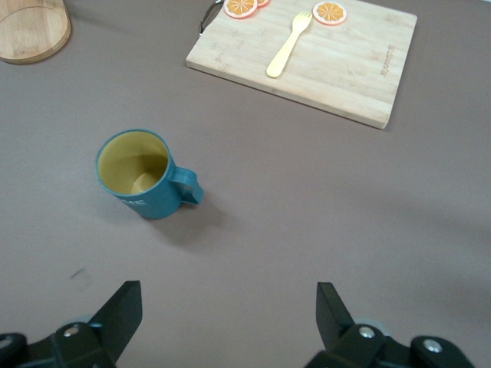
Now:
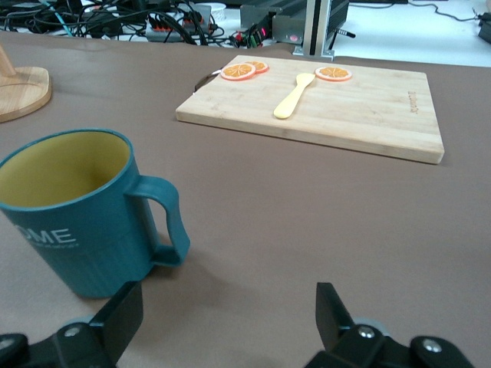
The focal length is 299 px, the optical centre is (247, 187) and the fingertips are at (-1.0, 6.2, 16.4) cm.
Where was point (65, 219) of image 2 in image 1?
[141, 197]
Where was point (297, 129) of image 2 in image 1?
[283, 89]
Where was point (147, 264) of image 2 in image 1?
[178, 202]
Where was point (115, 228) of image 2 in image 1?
[164, 195]
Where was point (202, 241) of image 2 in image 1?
[210, 185]
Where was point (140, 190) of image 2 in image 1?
[177, 178]
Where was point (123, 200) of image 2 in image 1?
[167, 183]
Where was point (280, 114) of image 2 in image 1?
[271, 73]
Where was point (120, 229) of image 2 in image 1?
[166, 194]
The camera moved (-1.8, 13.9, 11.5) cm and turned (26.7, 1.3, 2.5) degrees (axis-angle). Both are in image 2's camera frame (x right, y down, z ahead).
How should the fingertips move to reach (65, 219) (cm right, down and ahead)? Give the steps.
Match in image 1: (141, 197)
Lens distortion: small
Corrected for the turn = (141, 197) rotated by (-26.7, -1.3, -2.5) degrees = (121, 357)
Parallax in y = 357 - 219 = 138 px
Pixels from centre = 357 - 187 = 170 px
Depth = (focal length * move down - pixels from centre * move ahead) / parallax = (299 * 13.9 - 170 * 11.5) / 138 = (4156.1 - 1955) / 138 = 2201.1 / 138 = 15.9 cm
Right of the camera = (x - centre x) * depth / focal length = (65 - 247) * 15.9 / 299 = -9.7 cm
Down from the camera = (y - centre y) * depth / focal length = (219 - 187) * 15.9 / 299 = 1.7 cm
From the fingertips = (right, down, depth) - fingertips = (-9.7, 1.7, 15.9) - (-1.0, 6.2, 16.4) = (-8.7, -4.5, -0.5) cm
Between the fingers? no
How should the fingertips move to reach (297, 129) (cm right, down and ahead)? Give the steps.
Match in image 1: (283, 89)
Lens distortion: small
Corrected for the turn = (283, 89) rotated by (-26.7, -1.3, -2.5) degrees = (274, 231)
Parallax in y = 231 - 129 = 102 px
Pixels from centre = 231 - 187 = 44 px
Depth = (focal length * move down - pixels from centre * move ahead) / parallax = (299 * 13.9 - 44 * 11.5) / 102 = (4156.1 - 506) / 102 = 3650.1 / 102 = 35.8 cm
Right of the camera = (x - centre x) * depth / focal length = (297 - 247) * 35.8 / 299 = 6.0 cm
Down from the camera = (y - centre y) * depth / focal length = (129 - 187) * 35.8 / 299 = -6.9 cm
From the fingertips = (right, down, depth) - fingertips = (6.0, -6.9, 35.8) - (-1.0, 6.2, 16.4) = (7.0, -13.1, 19.4) cm
Between the fingers? no
